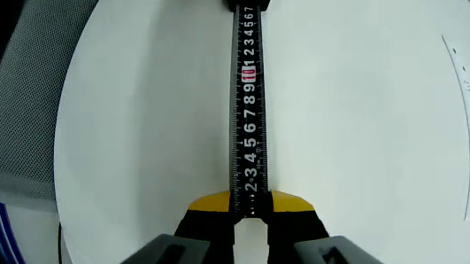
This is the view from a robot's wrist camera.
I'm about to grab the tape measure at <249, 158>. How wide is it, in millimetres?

23

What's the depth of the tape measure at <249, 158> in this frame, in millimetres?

117

